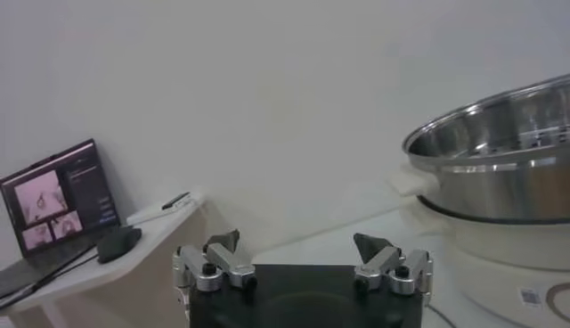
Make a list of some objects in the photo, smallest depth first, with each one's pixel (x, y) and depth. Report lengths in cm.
stainless steel steamer pot: [504, 158], 26.8 cm
white electric cooker base: [533, 298], 30.8 cm
black computer mouse: [119, 241], 53.0 cm
black laptop: [59, 207], 82.9 cm

